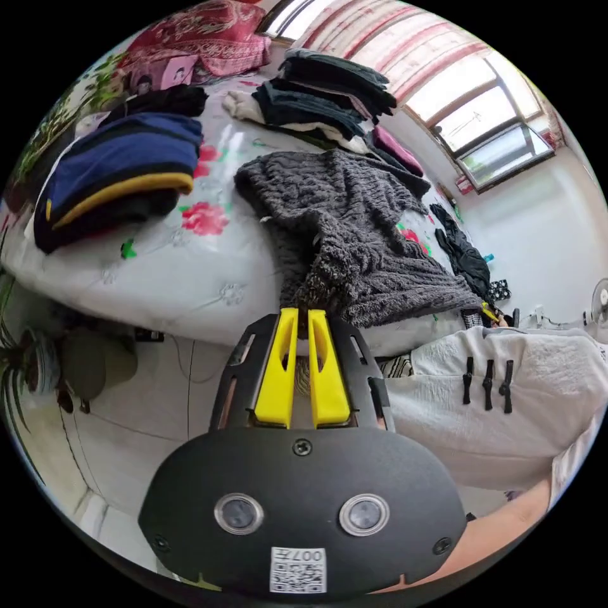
[request] Tell which is farther away: the surface at (311, 163) or the surface at (259, 158).
[reply] the surface at (311, 163)
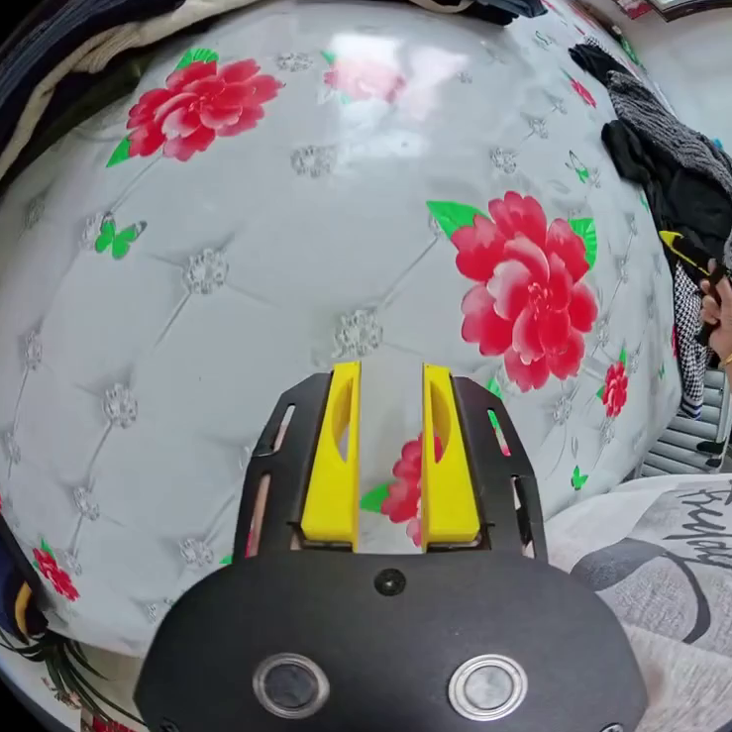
[request] Tell which is farther away: the surface at (533, 583) or the surface at (626, 300).
[reply] the surface at (626, 300)
